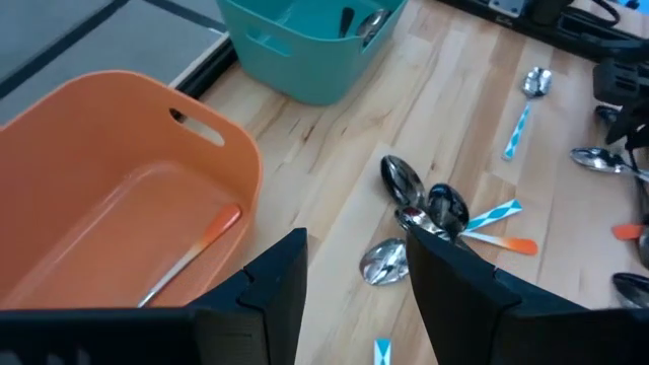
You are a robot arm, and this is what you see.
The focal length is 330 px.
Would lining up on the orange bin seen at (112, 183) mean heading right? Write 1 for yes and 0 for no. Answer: 0
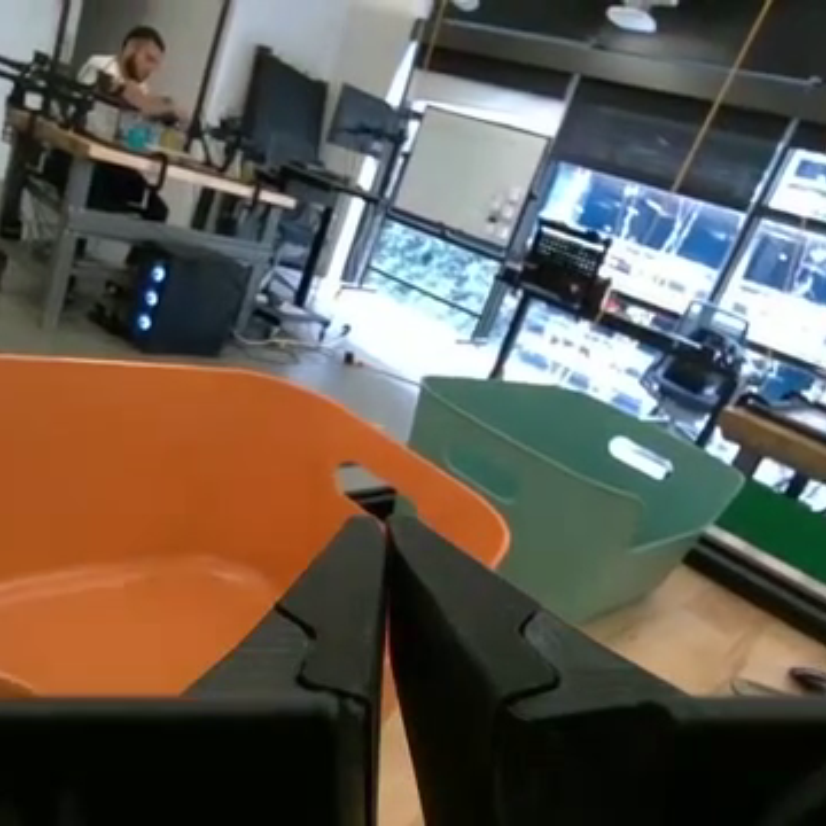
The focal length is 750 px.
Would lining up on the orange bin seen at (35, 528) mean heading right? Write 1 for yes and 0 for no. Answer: 0
